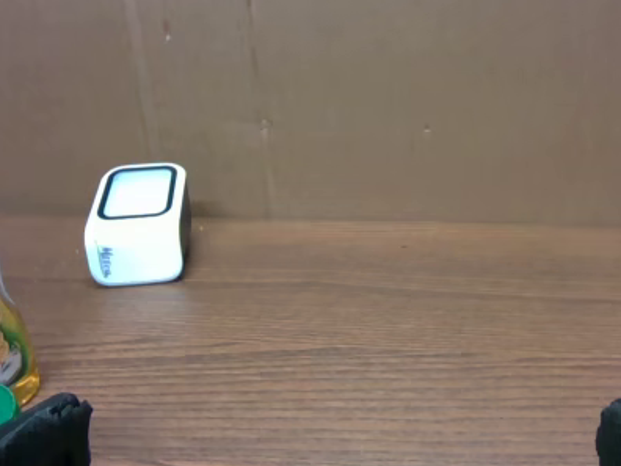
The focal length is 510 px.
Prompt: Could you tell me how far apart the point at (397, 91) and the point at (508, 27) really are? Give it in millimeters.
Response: 134 millimeters

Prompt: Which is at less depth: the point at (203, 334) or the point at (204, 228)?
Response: the point at (203, 334)

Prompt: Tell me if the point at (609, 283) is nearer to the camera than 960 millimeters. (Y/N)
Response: Y

